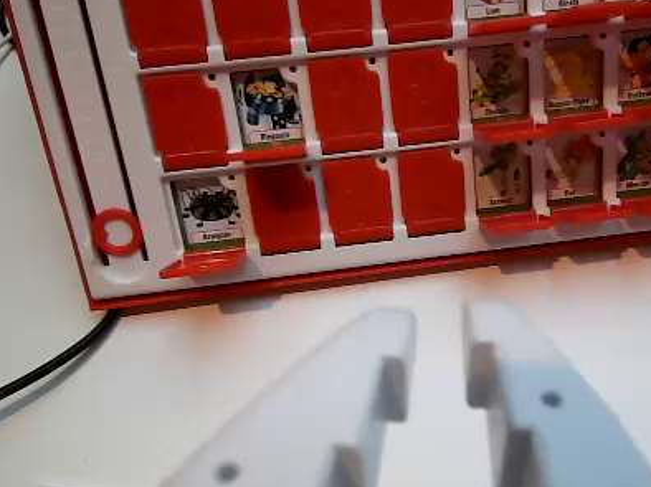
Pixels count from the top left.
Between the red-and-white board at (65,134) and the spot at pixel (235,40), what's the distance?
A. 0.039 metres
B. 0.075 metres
B
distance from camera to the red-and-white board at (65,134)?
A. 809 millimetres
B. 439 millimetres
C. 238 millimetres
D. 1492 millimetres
C
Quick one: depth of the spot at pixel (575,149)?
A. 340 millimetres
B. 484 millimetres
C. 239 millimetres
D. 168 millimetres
C
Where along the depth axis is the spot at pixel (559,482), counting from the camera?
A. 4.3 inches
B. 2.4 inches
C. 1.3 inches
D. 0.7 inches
B
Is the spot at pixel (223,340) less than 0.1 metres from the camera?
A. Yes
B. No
B
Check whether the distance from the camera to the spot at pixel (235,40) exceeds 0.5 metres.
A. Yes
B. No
B
